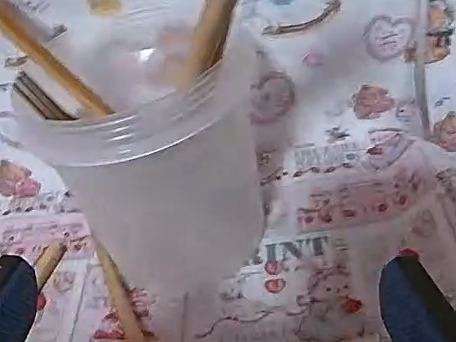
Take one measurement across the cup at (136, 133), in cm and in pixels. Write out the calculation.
Real span ≈ 12.8 cm
Opposite edges: (131, 13), (144, 287)
Apparent span = sqrt((144 - 131)^2 + (287 - 13)^2) = 274 px
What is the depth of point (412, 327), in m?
0.088
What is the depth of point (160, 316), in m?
0.214
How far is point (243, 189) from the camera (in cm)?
20.8
